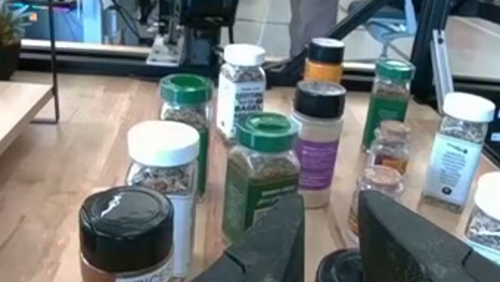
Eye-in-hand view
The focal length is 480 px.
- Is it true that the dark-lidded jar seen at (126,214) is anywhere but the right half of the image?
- yes
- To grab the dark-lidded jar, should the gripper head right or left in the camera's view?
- left
